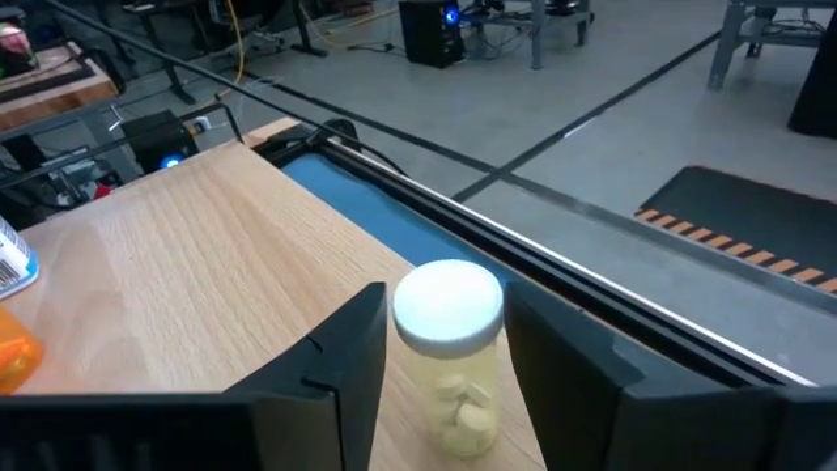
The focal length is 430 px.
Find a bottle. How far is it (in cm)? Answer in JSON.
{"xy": [449, 293], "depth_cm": 10.5}
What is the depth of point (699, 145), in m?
1.982
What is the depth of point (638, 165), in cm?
193.8
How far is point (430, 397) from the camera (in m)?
0.113
